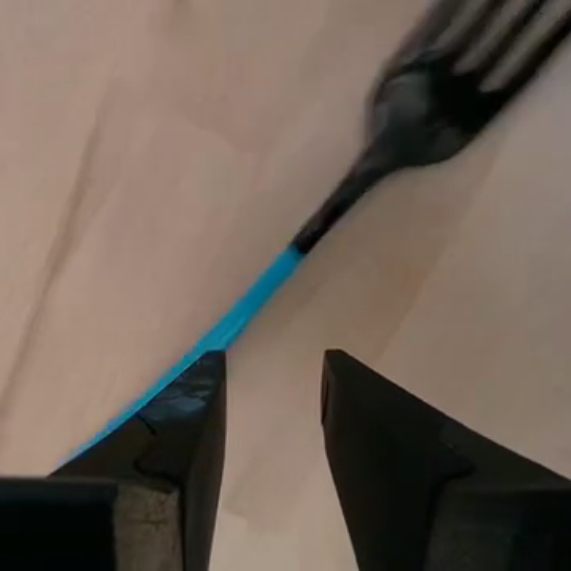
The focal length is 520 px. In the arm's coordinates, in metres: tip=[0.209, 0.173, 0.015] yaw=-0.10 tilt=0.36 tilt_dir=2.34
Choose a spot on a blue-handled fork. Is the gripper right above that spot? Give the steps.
Blue-handled fork: pixel (349, 191)
Going straight down, the gripper lands at: (296, 347)
Error right in the picture ≈ 0.013 m
Error up in the picture ≈ 0.041 m
Picture right, in the arm's axes = (cos(yaw), sin(yaw)) = (cos(-0.10), sin(-0.10)) = (0.995, -0.100)
Picture up, in the arm's axes = (-sin(yaw), cos(yaw)) = (0.100, 0.995)
Move = error right × picture right + error up × picture up = 0.013 × (0.995, -0.100) + 0.041 × (0.100, 0.995) = (0.017, 0.039) m
New position = tip + move = (0.209, 0.173) + (0.017, 0.039) = (0.226, 0.212) m
Length of the move = √(0.017² + 0.039²) = 0.043 m
Lined up (within 0.02 m)? 0.043 ≥ 0.02, so no
